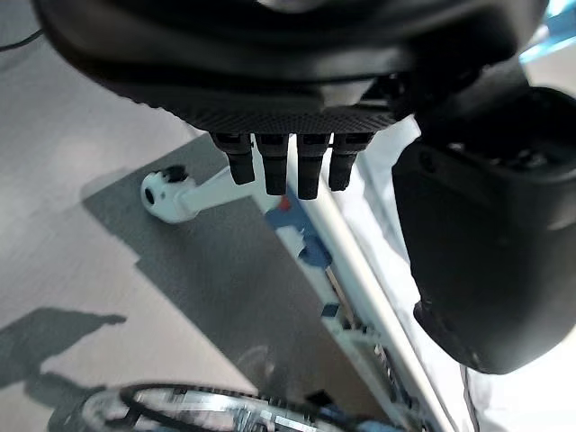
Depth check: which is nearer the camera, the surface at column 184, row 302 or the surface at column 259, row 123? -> It looks like the surface at column 259, row 123 is nearer.
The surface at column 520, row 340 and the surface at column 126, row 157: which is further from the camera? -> It would be the surface at column 126, row 157.
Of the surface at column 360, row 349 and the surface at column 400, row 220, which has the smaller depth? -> The surface at column 400, row 220 is closer to the camera.
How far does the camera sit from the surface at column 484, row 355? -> 7.4 cm or so.
